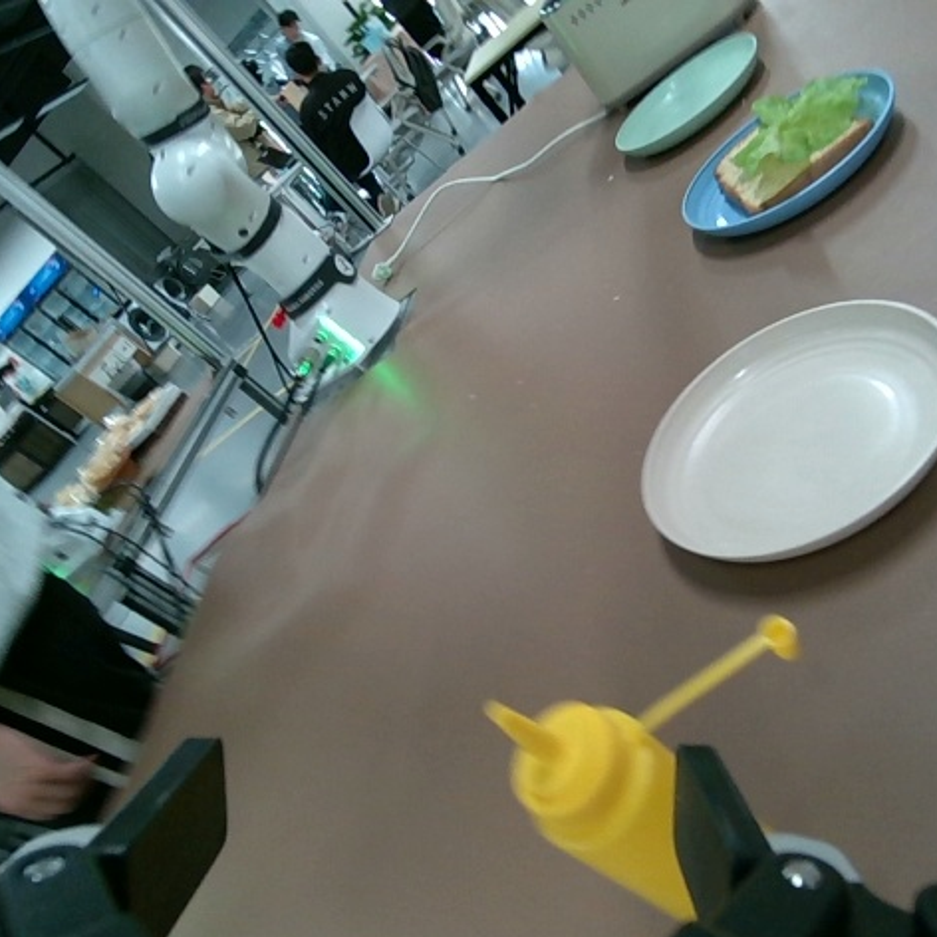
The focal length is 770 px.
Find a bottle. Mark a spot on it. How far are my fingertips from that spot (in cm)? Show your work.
Where the fingertips would meet: at (456, 759), depth ≈ 16.4 cm
Bottle: at (592, 775), depth ≈ 23.3 cm
Ahead = object depth - fingertip depth = 23.3 - 16.4 = 6.9 cm
Right of the fingertips ≈ 3.7 cm
Down from the fingertips ≈ 3.0 cm
Straight-line distance = √(ahead² + right² + down²) = √(6.9² + 3.7² + 3.0²) = 8.4 cm
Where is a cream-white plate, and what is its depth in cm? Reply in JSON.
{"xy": [822, 417], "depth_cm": 47.2}
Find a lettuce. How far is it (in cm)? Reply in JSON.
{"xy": [795, 128], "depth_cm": 65.4}
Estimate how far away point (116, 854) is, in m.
0.11
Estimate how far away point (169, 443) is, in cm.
194.3
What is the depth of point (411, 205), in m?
1.73
